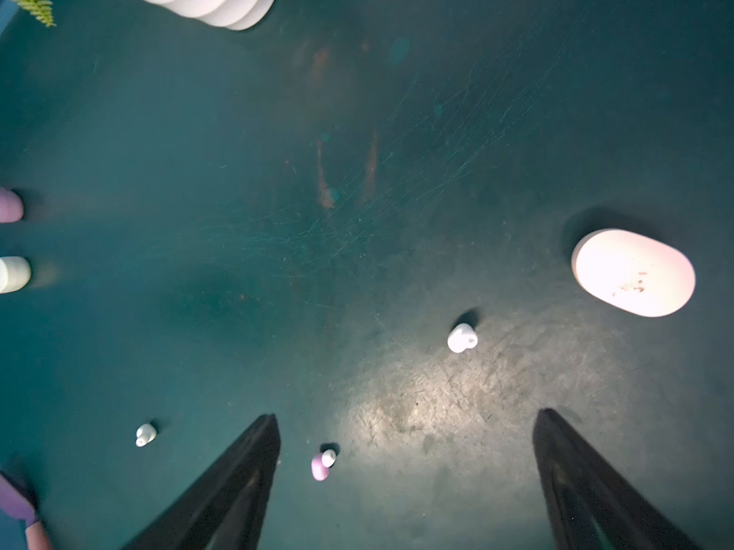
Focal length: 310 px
Relative to the camera, the white earbud located at [462, 338] sits at a depth of 22.1 cm.
In terms of distance to the camera, between the surface at [242, 450] and the peach charging case located at [634, 272] the larger belongs to the peach charging case located at [634, 272].
Given the surface at [341, 174] and the surface at [98, 226], the farther one from the lens is the surface at [98, 226].
The direct distance between the peach charging case located at [634, 272] and the white earbud located at [462, 338] works out to 11.0 cm.
Along the optical axis, the surface at [565, 387] lies beyond the surface at [566, 33] by 3.7 cm.
